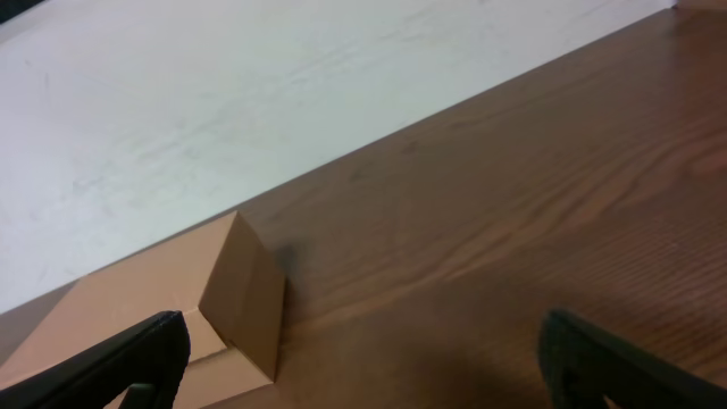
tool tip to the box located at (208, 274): 23 cm
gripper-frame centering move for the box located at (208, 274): 12 cm left, then 10 cm down
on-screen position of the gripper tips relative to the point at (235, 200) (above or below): below
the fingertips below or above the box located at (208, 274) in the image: below
